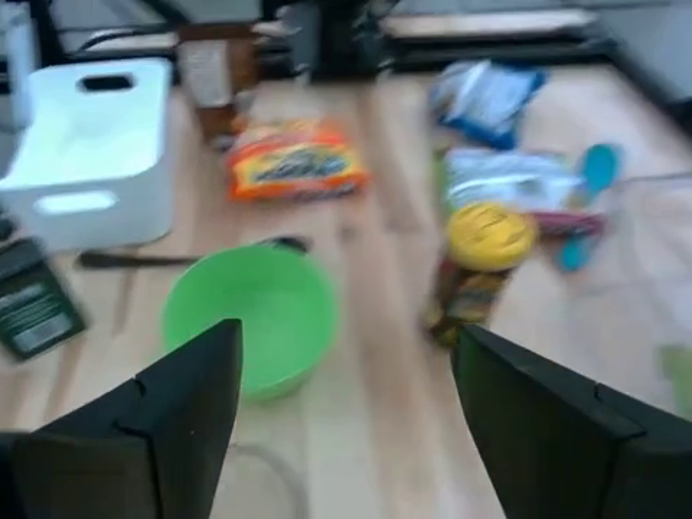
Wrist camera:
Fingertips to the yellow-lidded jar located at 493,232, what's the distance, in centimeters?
About 19.9 centimeters.

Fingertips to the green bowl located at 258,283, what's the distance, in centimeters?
About 27.2 centimeters.

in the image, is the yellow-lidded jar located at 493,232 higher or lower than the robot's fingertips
Higher.

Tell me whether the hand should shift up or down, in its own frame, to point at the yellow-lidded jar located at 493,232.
Down.

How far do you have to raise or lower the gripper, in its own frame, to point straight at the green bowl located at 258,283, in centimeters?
9.2 centimeters down.

